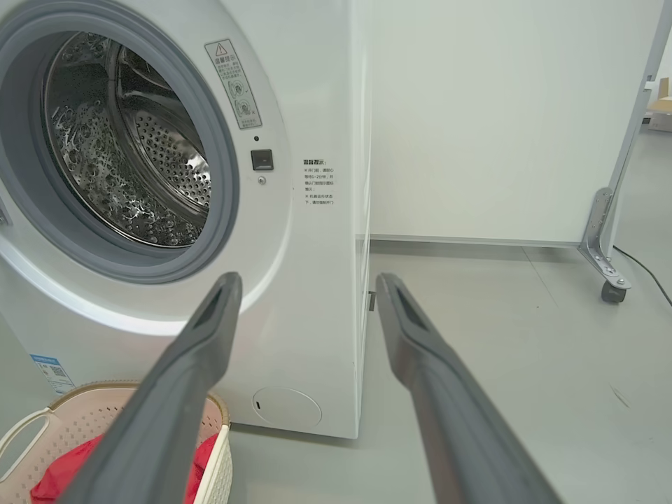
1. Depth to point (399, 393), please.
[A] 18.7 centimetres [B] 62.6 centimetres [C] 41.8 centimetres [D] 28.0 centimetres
B
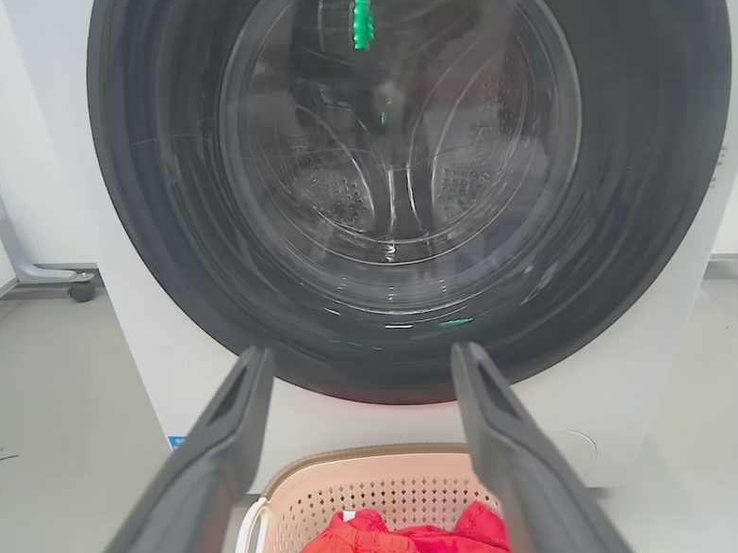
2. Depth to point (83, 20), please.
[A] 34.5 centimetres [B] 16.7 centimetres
A
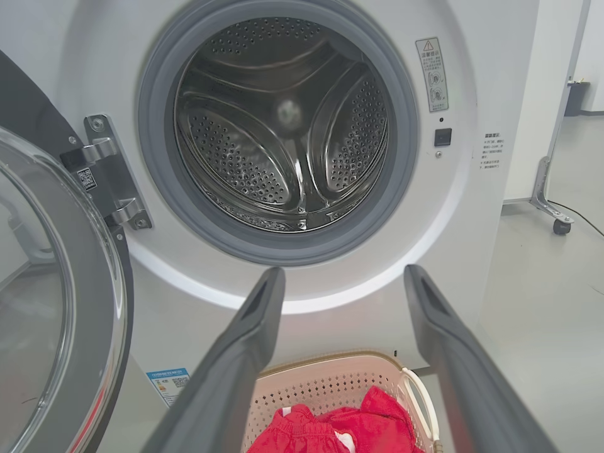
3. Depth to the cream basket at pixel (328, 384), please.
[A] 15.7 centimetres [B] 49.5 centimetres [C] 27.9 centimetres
B
